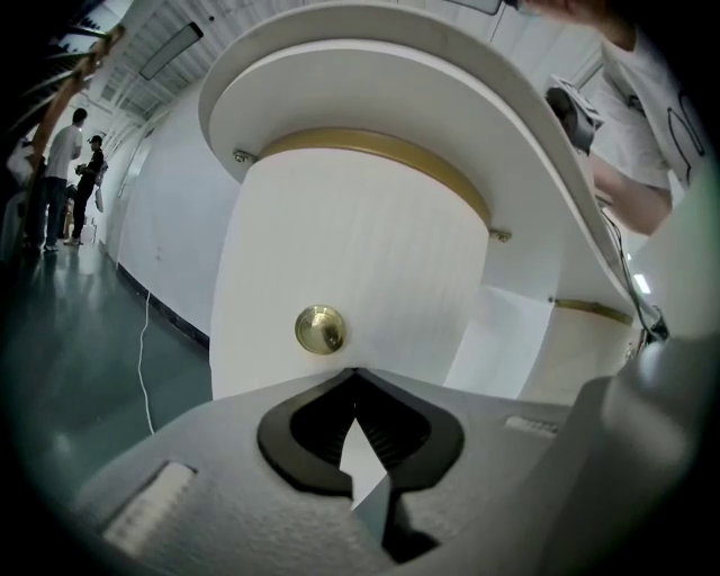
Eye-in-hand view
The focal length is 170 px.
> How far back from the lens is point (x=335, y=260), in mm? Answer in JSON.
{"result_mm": 99}
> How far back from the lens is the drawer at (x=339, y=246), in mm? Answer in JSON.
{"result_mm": 98}
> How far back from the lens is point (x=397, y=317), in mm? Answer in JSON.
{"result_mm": 104}
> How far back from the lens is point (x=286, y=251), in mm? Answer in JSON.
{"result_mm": 98}
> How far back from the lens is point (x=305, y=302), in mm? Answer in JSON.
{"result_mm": 101}
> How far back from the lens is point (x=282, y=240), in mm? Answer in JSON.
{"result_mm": 98}
